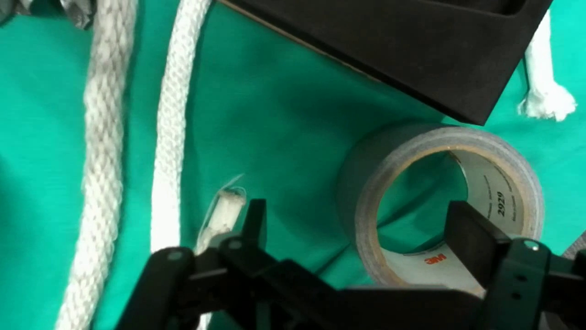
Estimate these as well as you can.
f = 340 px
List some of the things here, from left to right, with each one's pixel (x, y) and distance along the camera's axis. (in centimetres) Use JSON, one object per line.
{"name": "white braided rope", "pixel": [112, 46], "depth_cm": 16.4}
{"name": "white braided rope", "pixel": [171, 122], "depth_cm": 17.2}
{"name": "white braided rope", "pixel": [223, 212], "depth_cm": 18.8}
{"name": "black plastic box", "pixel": [457, 57], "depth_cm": 15.3}
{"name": "gray duct tape roll", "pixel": [502, 185], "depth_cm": 17.2}
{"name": "white braided rope", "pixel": [545, 98], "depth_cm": 19.0}

